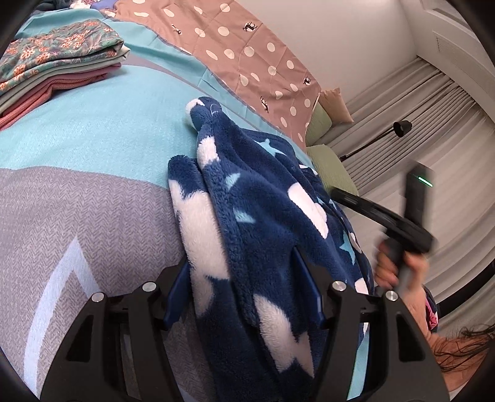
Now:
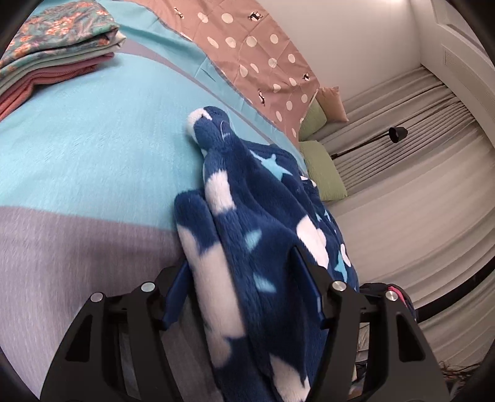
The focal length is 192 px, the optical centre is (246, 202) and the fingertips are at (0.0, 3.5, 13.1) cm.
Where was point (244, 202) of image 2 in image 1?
[229, 159]
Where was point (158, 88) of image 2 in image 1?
[161, 90]
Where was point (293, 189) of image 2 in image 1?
[287, 166]
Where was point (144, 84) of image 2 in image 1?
[148, 87]
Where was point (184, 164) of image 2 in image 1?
[183, 144]
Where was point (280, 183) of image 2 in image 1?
[272, 156]
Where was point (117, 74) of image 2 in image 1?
[125, 80]
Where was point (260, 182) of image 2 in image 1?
[244, 149]
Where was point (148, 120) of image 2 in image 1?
[152, 111]
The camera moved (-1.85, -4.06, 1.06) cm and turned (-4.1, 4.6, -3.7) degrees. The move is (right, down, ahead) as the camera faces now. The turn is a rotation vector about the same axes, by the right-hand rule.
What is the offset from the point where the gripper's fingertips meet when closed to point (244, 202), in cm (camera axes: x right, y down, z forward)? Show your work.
Same point in image 1: (229, 159)
Lens distortion: small
Corrected for the turn = (229, 159) rotated by (4.1, -4.6, 3.7) degrees = (216, 142)
Disparity in y = 142 - 202 = -60 px
Pixels from centre = 142 - 202 = -60 px
Depth = (focal length × move down - pixels from centre × move ahead) / disparity = (192 × (-4.06) - (-60) × 1.06) / (-60) = (-779.52 - (-63.6)) / (-60) = -715.92 / (-60) = 11.9 cm
Right of the camera = (x - centre x) × depth / focal length = (244 - 246) × 11.9 / 192 = -0.1 cm
Down from the camera = (y - centre y) × depth / focal length = (202 - 202) × 11.9 / 192 = 0.0 cm
Offset = (right, down, depth) - fingertips = (-0.1, 0.0, 11.9) - (0.0, 3.5, 13.1) = (-0.1, -3.5, -1.2) cm
Would closing now pinch that exact spot? no
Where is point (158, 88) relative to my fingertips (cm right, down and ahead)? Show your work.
Same point in image 1: (161, 90)
Lens distortion: too large to triangulate
Estimated depth ≈ 17.2 cm
Right of the camera ≈ -9.9 cm
Down from the camera ≈ -12.8 cm
Offset = (right, down, depth) - fingertips = (-9.9, -12.8, 17.2) - (0.0, 3.5, 13.1) = (-9.9, -16.3, 4.1) cm
Would closing now pinch that exact spot? no
